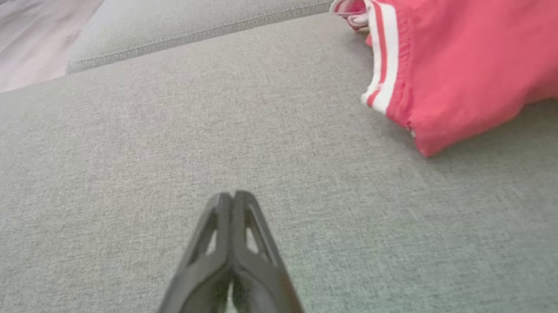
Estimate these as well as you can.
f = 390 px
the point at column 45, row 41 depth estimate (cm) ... 191.7
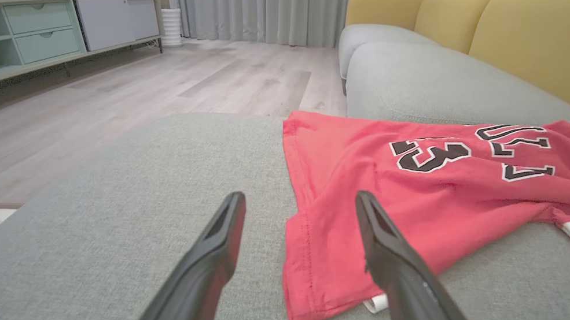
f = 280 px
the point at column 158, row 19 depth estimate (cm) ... 270.0
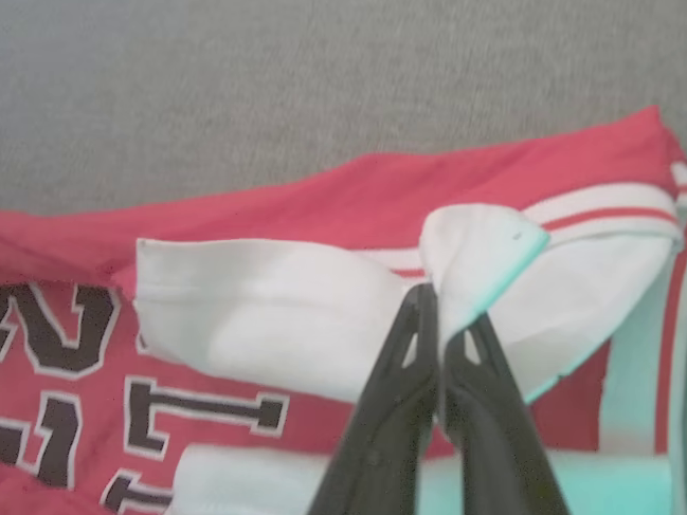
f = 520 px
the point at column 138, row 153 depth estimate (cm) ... 25.3
